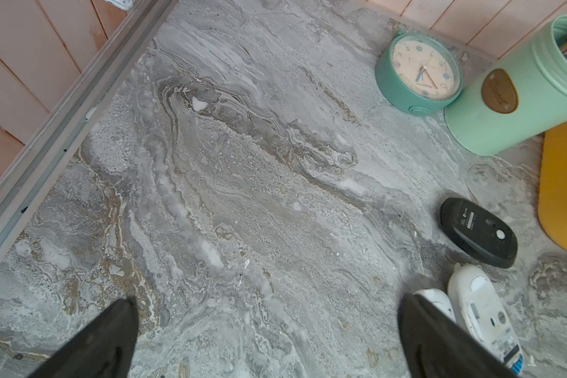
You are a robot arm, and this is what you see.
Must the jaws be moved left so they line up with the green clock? No.
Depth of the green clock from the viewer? About 0.404m.
